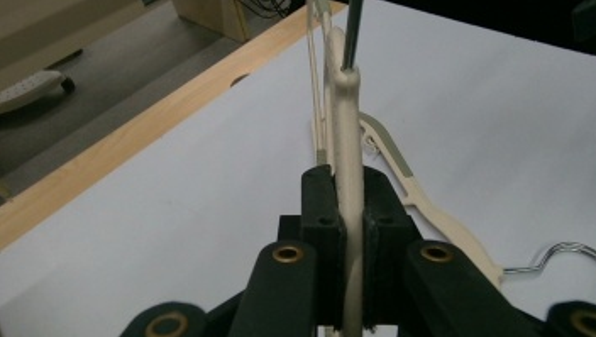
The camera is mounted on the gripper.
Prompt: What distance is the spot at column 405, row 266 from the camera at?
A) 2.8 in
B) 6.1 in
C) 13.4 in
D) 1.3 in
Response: A

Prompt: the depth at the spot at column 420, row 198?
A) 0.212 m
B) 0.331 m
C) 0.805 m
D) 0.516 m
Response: B

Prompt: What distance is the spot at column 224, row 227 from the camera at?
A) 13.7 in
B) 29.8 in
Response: A

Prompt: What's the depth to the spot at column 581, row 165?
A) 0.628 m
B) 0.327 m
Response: B

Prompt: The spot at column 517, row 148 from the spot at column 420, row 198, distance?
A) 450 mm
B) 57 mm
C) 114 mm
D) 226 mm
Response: C

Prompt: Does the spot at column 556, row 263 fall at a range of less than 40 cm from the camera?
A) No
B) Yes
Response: B

